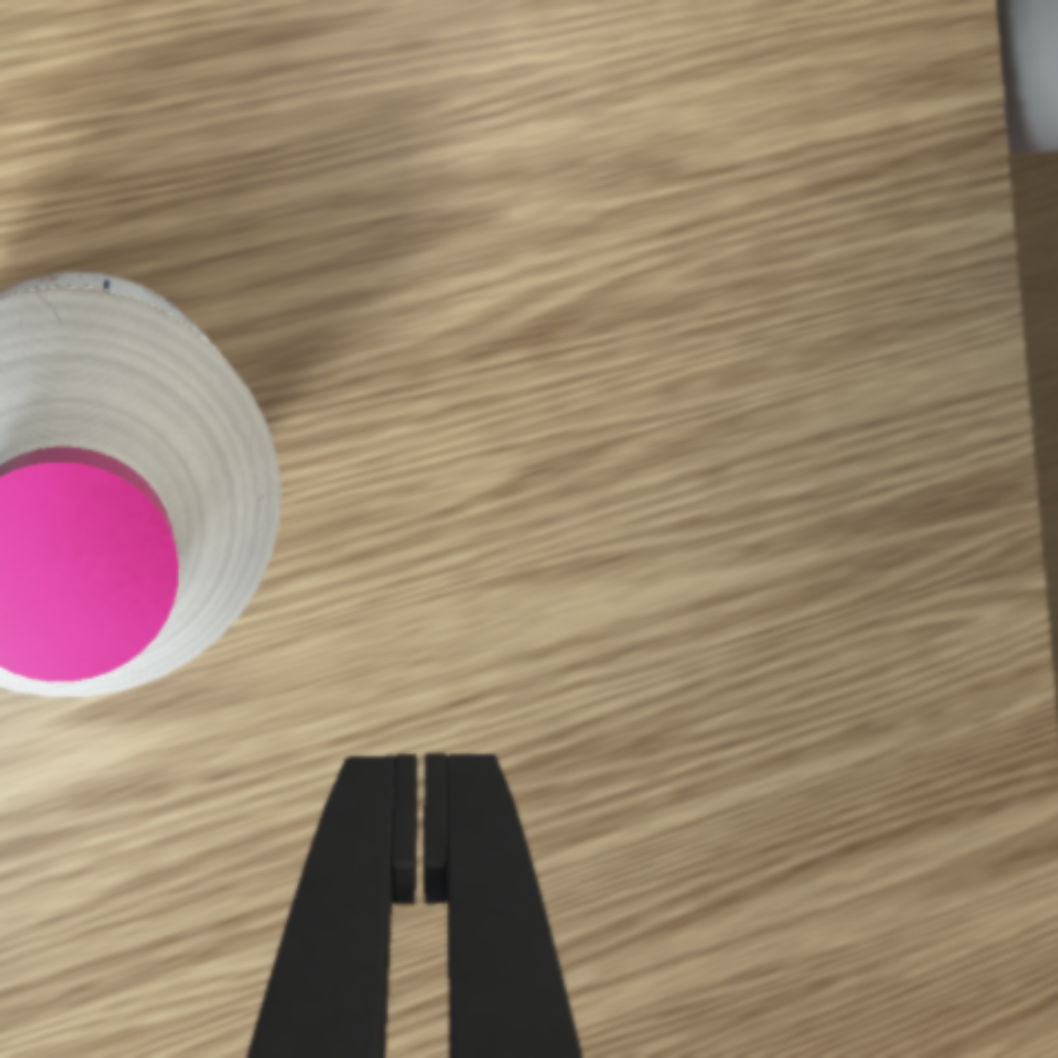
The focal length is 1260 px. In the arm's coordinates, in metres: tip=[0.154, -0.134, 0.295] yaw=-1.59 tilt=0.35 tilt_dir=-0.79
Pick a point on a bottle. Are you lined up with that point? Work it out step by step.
Bottle: at (67, 516)
Spot straight below the gripper: (247, 468)
Error right in the picture ≈ -0.038 m
Error up in the picture ≈ 0.024 m, ignoring height (the point only appears below the landing spot because of the viewpoint)
Picture right, in the arm's axes = (cos(yaw), sin(yaw)) = (cos(-1.59), sin(-1.59)) = (-0.019, -1.000)
Picture up, in the arm's axes = (-sin(yaw), cos(yaw)) = (1.000, -0.019)
Move = error right · picture right + error up · picture up = -0.038 · (-0.019, -1.000) + 0.024 · (1.000, -0.019) = (0.025, 0.038) m
Goal = tip + move = (0.154, -0.134) + (0.025, 0.038) = (0.179, -0.096) m
Length of the move = √(0.025² + 0.038²) = 0.045 m
Lined up (within 0.02 m)? 0.045 ≥ 0.02, so no
